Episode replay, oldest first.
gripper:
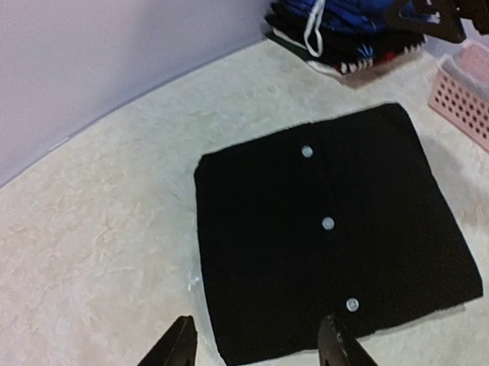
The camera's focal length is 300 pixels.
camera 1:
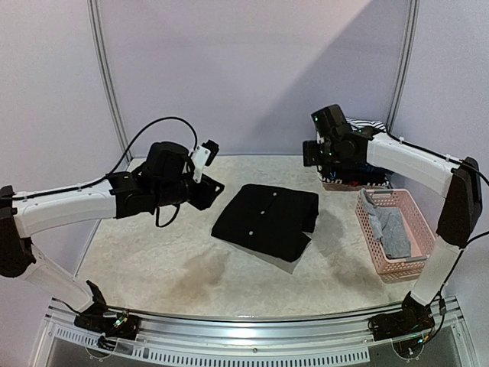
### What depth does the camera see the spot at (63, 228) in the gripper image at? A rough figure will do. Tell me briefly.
Somewhere near 14 inches.

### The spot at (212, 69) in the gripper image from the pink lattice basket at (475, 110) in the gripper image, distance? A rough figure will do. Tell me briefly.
18 inches

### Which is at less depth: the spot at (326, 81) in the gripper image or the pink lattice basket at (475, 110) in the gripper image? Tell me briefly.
The pink lattice basket at (475, 110) in the gripper image is the nearer one.

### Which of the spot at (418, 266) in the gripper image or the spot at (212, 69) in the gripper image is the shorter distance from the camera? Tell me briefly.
It looks like the spot at (418, 266) in the gripper image is nearer.

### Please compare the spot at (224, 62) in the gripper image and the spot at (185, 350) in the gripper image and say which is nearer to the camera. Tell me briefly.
The spot at (185, 350) in the gripper image is closer.

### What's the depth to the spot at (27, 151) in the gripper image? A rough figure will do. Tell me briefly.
17 inches or so.

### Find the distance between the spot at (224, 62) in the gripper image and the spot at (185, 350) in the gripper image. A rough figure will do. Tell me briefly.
21 inches

